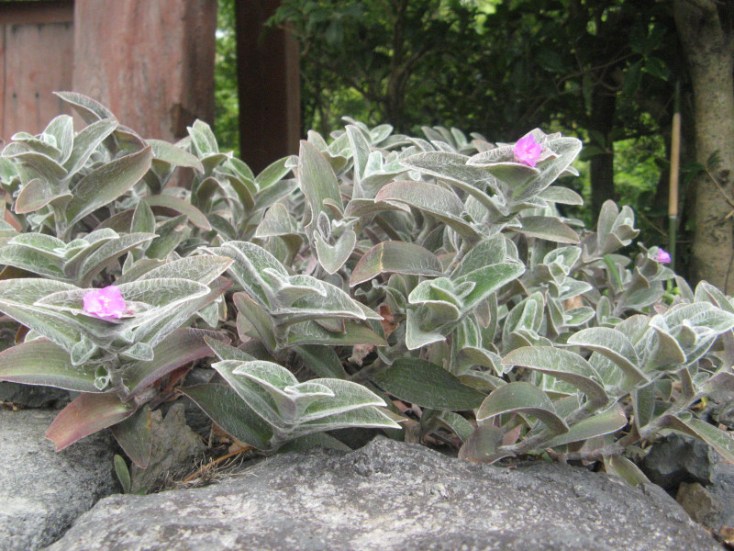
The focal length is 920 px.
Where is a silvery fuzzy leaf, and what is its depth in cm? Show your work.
Position in the image: (427, 386)
Endpoints: (377, 373), (481, 401)
Size in pixels = √((481 − 377)² + (401 − 373)²) = 108 px
Real size ≈ 6.4 cm
Distance from the camera = focal length × real size ÷ size in pixels = 920 × 6.4 ÷ 108 = 54.5 cm
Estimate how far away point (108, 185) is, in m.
0.614
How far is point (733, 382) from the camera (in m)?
0.540
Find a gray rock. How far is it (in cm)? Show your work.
Position in the image: (168, 448)
Endpoints: (137, 490), (183, 404)
Size in pixels = √((183 − 137)² + (490 − 404)²) = 98 px
Real size ≈ 5.8 cm
Distance from the camera = focal length × real size ÷ size in pixels = 920 × 5.8 ÷ 98 = 54.4 cm
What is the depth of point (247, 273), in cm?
50.4
